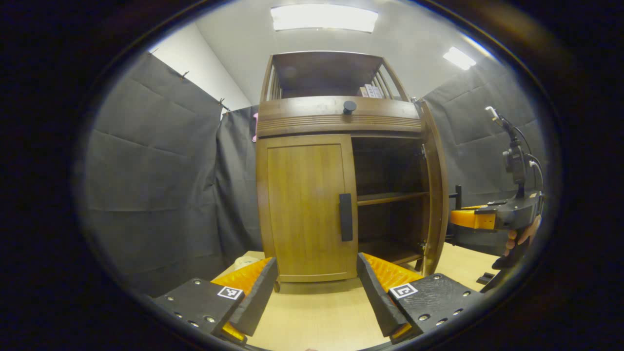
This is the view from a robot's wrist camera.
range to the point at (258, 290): 0.077 m.
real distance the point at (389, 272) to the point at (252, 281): 0.104 m.
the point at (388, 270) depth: 0.091 m.
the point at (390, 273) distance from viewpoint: 0.086 m.
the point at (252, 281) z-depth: 0.086 m.
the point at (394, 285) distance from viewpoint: 0.070 m.
